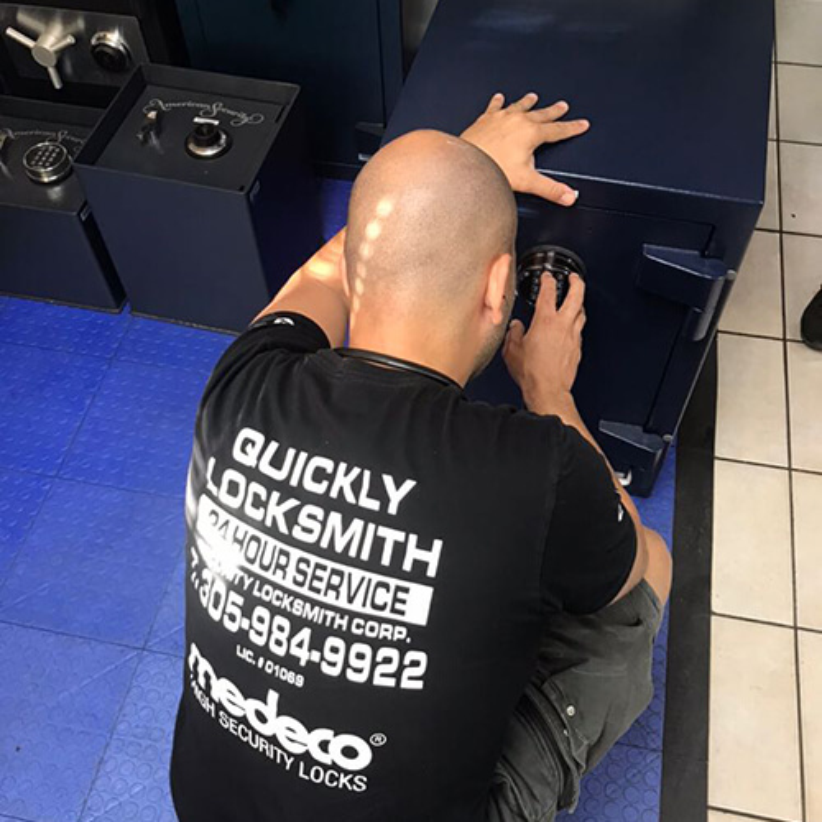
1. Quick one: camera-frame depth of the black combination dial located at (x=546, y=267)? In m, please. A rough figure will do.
1.66 m.
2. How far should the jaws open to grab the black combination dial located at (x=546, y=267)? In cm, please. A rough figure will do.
8 cm.
